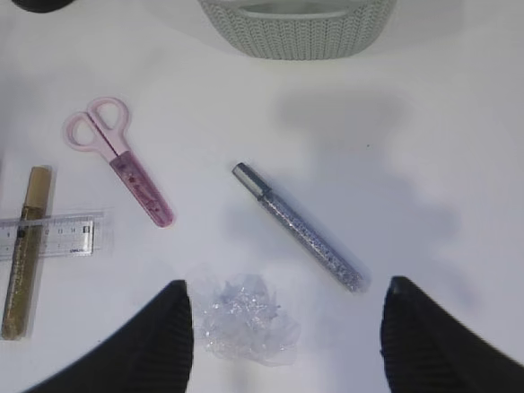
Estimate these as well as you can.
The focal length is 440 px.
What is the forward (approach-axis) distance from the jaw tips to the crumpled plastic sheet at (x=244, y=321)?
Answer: Around 0.156 m.
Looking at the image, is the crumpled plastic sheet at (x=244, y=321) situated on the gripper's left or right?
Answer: Left.
